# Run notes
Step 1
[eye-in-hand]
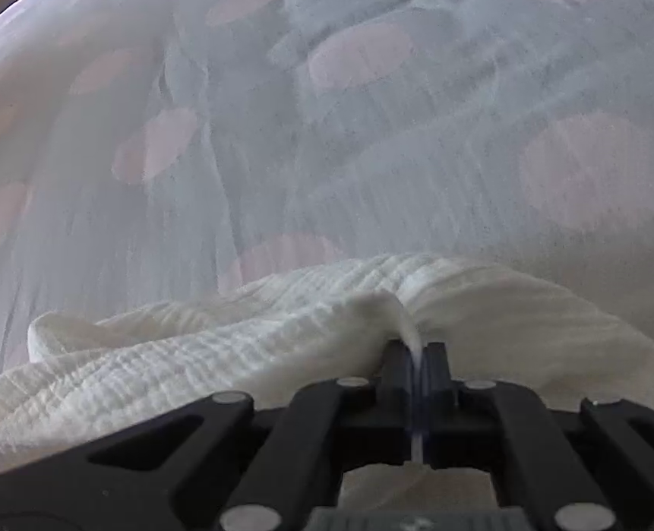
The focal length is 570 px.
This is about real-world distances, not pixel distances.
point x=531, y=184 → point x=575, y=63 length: 9.4 cm.
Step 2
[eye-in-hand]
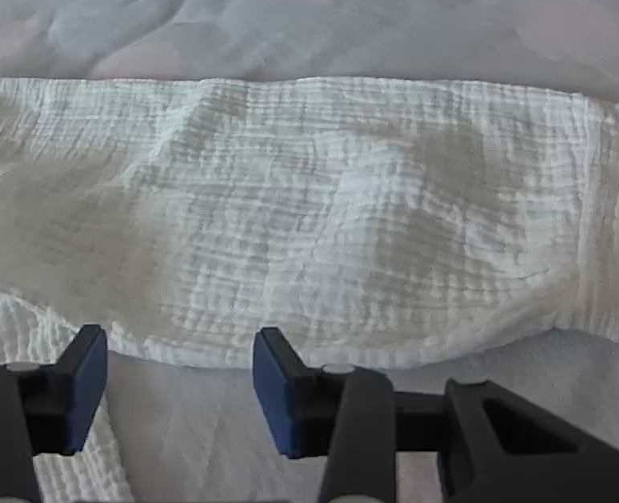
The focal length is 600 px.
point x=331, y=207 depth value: 26.0 cm.
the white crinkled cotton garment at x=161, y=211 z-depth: 28.1 cm.
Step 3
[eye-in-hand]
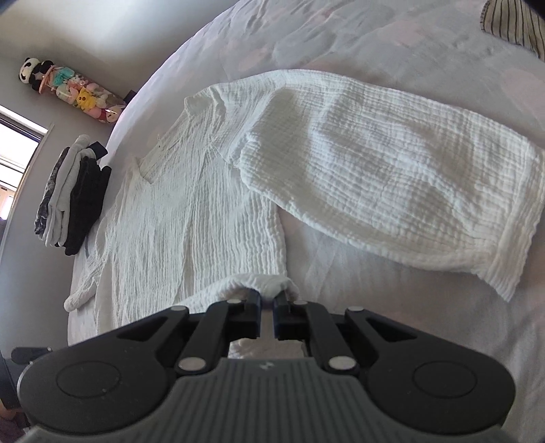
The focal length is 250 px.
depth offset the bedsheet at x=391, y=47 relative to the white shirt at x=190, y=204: -12.1 cm.
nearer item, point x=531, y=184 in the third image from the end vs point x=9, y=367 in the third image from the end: Point x=531, y=184 in the third image from the end.
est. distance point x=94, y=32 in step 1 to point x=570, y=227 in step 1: 58.1 cm.
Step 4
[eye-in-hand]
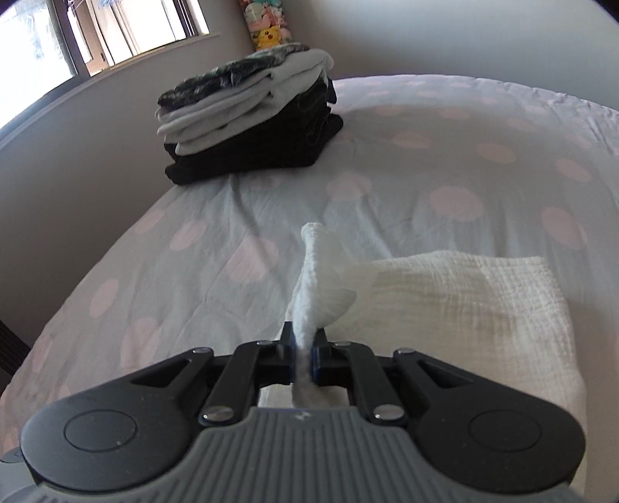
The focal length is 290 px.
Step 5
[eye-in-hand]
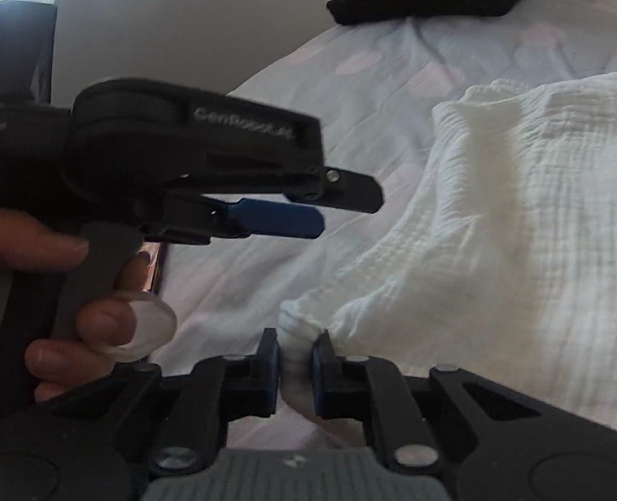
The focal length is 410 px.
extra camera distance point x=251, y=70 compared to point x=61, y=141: 132.6 cm.
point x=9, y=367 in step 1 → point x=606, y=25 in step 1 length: 39.8 cm.
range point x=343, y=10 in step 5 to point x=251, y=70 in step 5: 86.0 cm.
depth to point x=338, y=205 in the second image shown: 25.9 cm.
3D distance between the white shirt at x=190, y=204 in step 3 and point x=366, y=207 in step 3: 24.5 cm.
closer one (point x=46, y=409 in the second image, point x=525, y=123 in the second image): Point x=46, y=409 in the second image.
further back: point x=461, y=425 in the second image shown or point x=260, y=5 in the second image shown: Point x=260, y=5 in the second image shown.
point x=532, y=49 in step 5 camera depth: 39.1 cm.
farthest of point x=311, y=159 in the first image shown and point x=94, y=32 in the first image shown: Point x=94, y=32 in the first image shown.
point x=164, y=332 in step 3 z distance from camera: 7.0 cm.
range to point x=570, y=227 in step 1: 21.4 cm.
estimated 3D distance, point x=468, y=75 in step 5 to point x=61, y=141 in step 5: 41.9 cm.
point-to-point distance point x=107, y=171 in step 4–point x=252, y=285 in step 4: 121.2 cm.
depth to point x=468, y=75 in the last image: 40.1 cm.
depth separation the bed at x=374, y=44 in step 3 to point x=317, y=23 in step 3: 8.5 cm.
